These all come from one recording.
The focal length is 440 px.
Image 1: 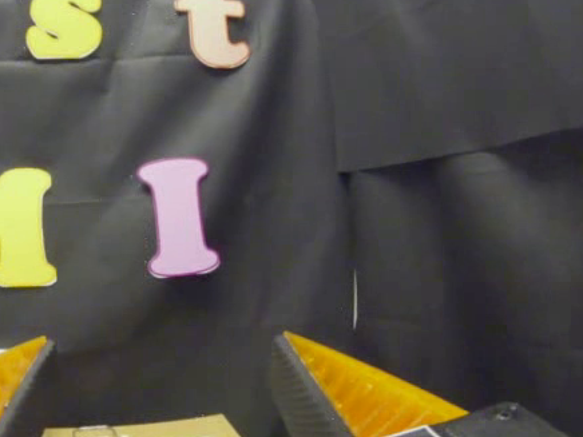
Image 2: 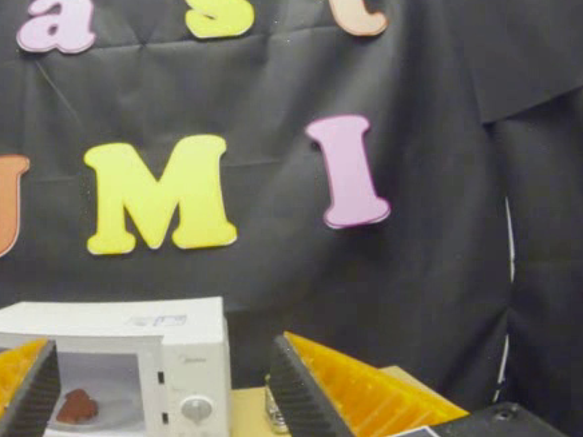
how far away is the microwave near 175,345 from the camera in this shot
about 53.3 cm
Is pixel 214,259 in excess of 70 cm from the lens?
yes
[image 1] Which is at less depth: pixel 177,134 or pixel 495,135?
pixel 495,135
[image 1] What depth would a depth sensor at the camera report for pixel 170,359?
about 91.4 cm
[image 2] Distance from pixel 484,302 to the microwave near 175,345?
about 83.0 cm
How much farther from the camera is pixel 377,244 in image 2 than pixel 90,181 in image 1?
18.8 cm
